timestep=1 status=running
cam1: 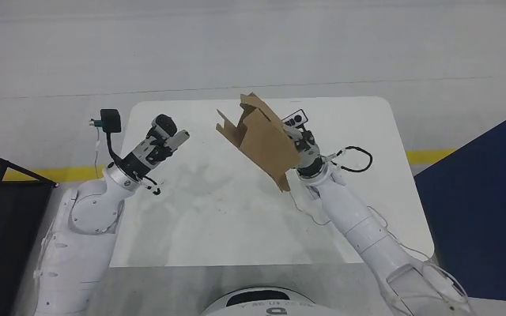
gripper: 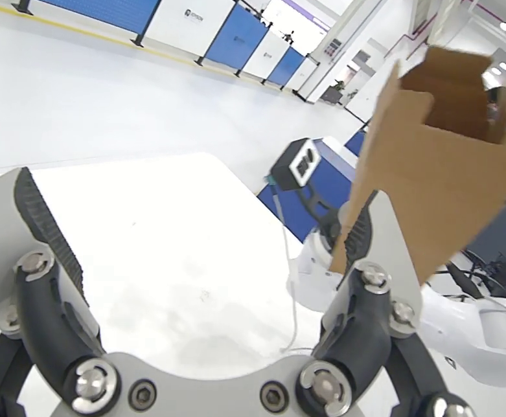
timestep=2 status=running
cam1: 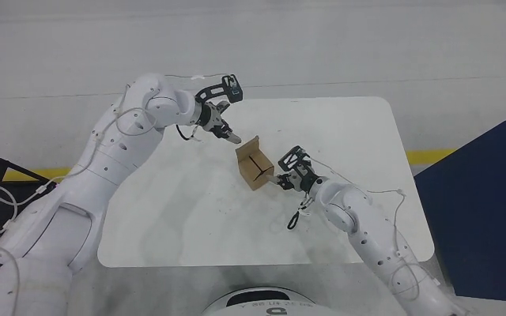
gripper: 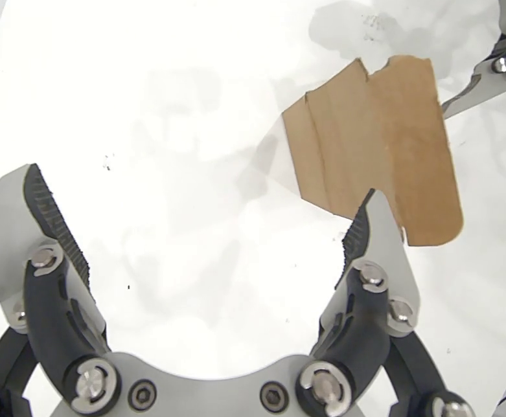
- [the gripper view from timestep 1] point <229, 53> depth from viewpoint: 5.06 metres
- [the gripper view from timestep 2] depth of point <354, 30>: 0.27 metres
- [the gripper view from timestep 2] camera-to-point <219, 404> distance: 0.06 metres
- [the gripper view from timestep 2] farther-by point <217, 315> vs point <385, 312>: 0.21 metres
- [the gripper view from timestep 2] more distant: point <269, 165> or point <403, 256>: Point <269, 165>
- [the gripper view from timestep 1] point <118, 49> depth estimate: 3.01 metres
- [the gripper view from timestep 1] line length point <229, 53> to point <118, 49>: 2.48 metres
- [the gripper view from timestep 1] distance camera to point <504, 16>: 5.88 metres
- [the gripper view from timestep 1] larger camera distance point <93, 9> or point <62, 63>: Point <93, 9>
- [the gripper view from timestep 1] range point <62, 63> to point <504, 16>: 7.71 metres
